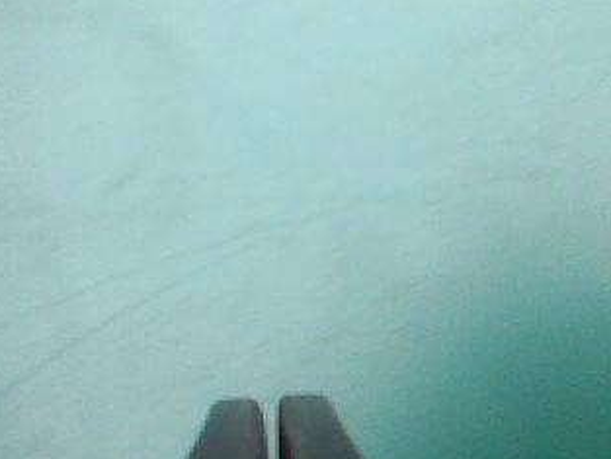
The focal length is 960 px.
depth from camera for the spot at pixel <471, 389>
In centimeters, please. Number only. 30.1
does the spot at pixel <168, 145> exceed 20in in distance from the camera No.
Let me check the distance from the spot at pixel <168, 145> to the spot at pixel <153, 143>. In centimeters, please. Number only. 0.5
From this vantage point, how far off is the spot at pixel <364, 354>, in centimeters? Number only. 29.4
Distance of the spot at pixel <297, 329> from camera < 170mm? No.
